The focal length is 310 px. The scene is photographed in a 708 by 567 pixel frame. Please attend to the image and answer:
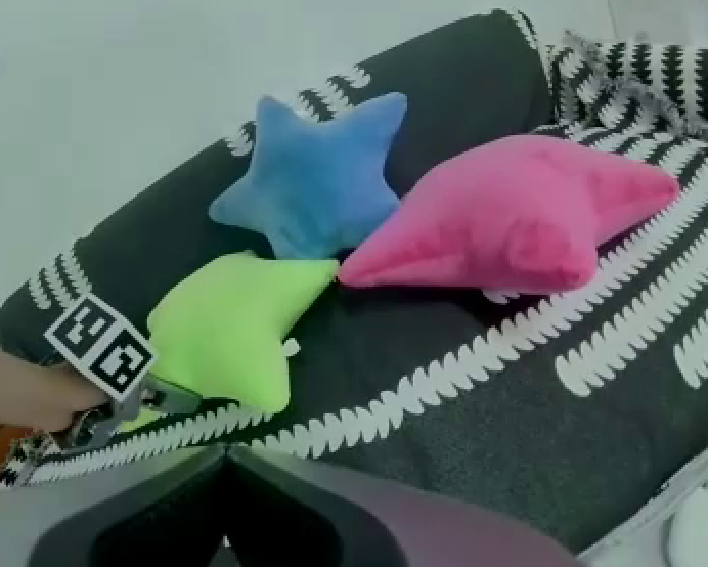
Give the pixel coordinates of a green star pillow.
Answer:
(226, 326)

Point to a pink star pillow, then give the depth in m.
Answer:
(502, 211), 0.281 m

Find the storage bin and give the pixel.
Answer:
[565,398]

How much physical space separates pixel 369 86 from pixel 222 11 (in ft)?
1.060

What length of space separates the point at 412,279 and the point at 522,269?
0.130 meters

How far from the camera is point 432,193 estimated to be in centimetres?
35.6

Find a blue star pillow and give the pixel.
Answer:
(307,172)

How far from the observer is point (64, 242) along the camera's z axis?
0.512 meters

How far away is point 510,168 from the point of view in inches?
11.84

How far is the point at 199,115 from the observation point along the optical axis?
0.540 metres

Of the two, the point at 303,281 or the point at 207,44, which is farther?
the point at 207,44

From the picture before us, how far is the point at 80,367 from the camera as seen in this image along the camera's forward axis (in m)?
0.186

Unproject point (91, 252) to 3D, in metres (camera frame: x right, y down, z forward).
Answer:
(-0.549, -0.076, 0.510)

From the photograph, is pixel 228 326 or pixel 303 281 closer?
pixel 228 326

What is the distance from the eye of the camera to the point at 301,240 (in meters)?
0.468

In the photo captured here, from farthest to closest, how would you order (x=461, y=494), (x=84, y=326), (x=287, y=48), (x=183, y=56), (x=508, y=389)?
(x=287, y=48)
(x=183, y=56)
(x=508, y=389)
(x=461, y=494)
(x=84, y=326)

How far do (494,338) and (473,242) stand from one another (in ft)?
0.349

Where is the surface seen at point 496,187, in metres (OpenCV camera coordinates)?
(0.133, -0.086, 0.295)

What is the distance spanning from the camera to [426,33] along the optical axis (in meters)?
0.629

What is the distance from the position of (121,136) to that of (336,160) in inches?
17.58

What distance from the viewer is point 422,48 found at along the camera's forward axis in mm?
614
